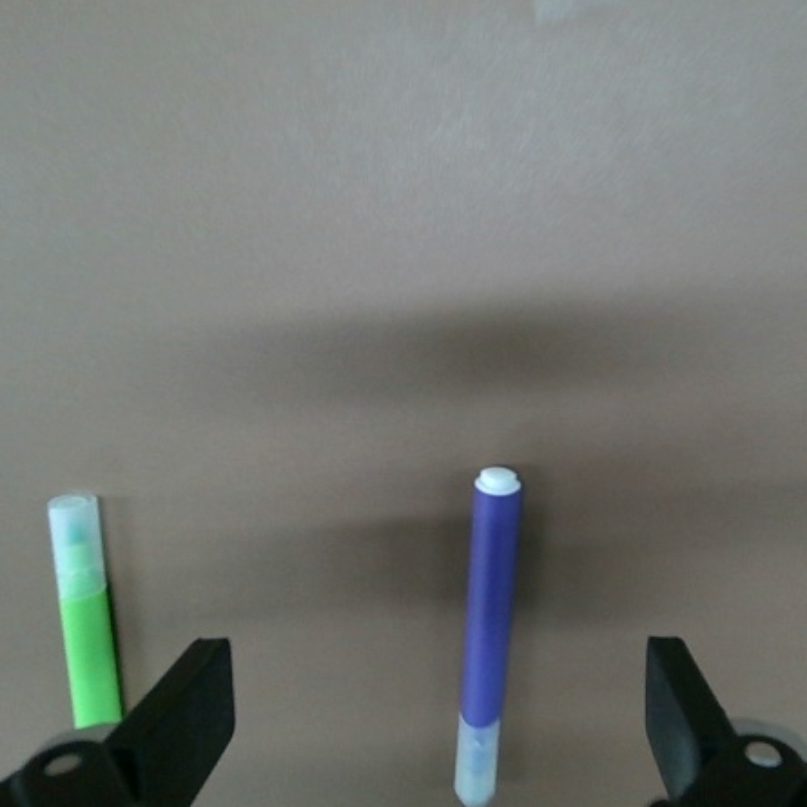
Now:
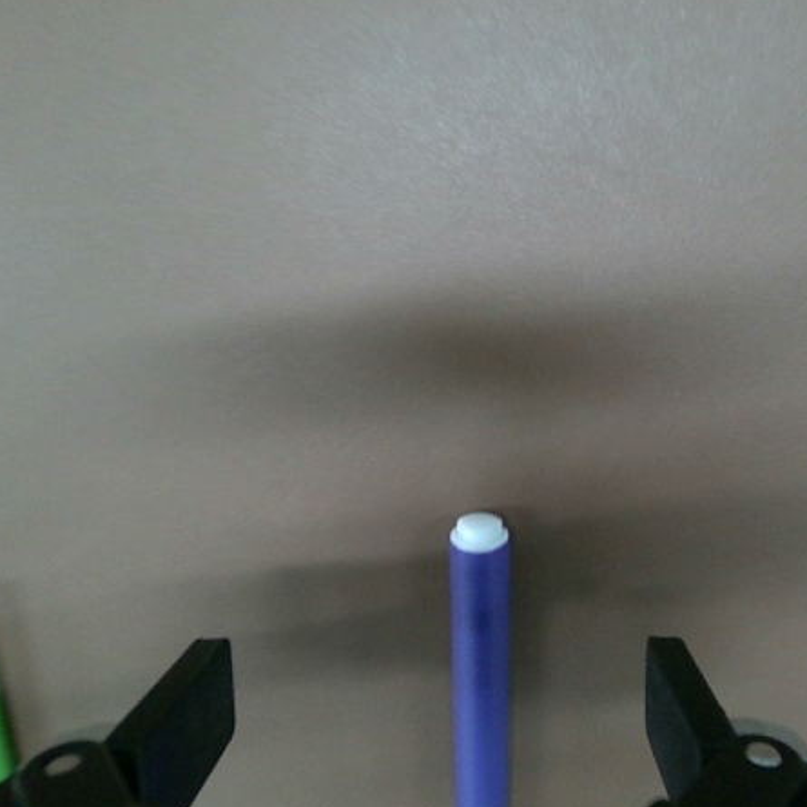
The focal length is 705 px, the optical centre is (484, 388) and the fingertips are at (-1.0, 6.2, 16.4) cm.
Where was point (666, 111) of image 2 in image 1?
[665, 168]
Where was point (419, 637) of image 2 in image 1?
[444, 554]
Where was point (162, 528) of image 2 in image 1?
[242, 467]
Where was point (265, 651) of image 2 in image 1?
[315, 569]
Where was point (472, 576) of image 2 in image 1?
[489, 519]
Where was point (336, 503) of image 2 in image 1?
[383, 452]
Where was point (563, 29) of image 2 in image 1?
[591, 104]
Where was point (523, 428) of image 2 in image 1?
[537, 403]
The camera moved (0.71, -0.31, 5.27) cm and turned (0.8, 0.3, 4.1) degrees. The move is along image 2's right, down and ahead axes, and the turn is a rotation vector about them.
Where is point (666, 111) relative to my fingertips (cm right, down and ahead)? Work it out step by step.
Match in image 1: (665, 168)
Lens distortion: small
With the camera's turn undone = (665, 168) rotated by (-0.8, -0.3, -4.1) degrees = (645, 167)
Shift in y = 167 - 111 = 56 px
Pixels from centre = 167 - 388 = -221 px
Depth = (focal length × move down - pixels from centre × move ahead) / shift = (705 × (-0.31) - (-221) × 5.27) / 56 = (-218.55 - (-1164.67)) / 56 = 946.12 / 56 = 16.9 cm
Right of the camera = (x - centre x) × depth / focal length = (666 - 484) × 16.9 / 705 = 4.4 cm
Down from the camera = (y - centre y) × depth / focal length = (111 - 388) × 16.9 / 705 = -6.6 cm
Offset = (right, down, depth) - fingertips = (4.4, -6.6, 16.9) - (-1.0, 6.2, 16.4) = (5.4, -12.8, 0.5) cm
Between the fingers? no
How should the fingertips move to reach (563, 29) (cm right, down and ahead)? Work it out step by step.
Match in image 1: (591, 104)
Lens distortion: small
With the camera's turn undone = (591, 104) rotated by (-0.8, -0.3, -4.1) degrees = (567, 109)
Shift in y = 109 - 29 = 80 px
Pixels from centre = 109 - 388 = -279 px
Depth = (focal length × move down - pixels from centre × move ahead) / shift = (705 × (-0.31) - (-279) × 5.27) / 80 = (-218.55 - (-1470.33)) / 80 = 1251.78 / 80 = 15.6 cm
Right of the camera = (x - centre x) × depth / focal length = (563 - 484) × 15.6 / 705 = 1.7 cm
Down from the camera = (y - centre y) × depth / focal length = (29 - 388) × 15.6 / 705 = -7.9 cm
Offset = (right, down, depth) - fingertips = (1.7, -7.9, 15.6) - (-1.0, 6.2, 16.4) = (2.7, -14.1, -0.8) cm
Between the fingers? no
